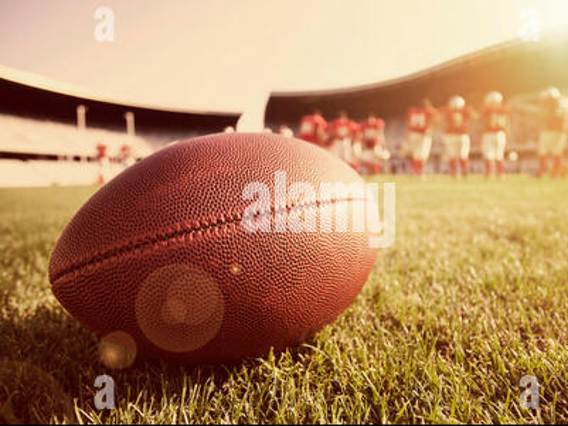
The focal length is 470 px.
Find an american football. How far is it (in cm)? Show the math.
Position in the image: (206, 252)
Opposite edges: (50, 275), (364, 229)
Size in the image = √((364 - 50)² + (275 - 229)²) = 317 px
Real size ≈ 24.0 cm
Distance = focal length × real size / size in the image = 470 × 24.0 / 317 = 35.6 cm
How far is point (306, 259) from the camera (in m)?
0.38
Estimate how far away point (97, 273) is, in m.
0.35
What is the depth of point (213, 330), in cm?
35.1
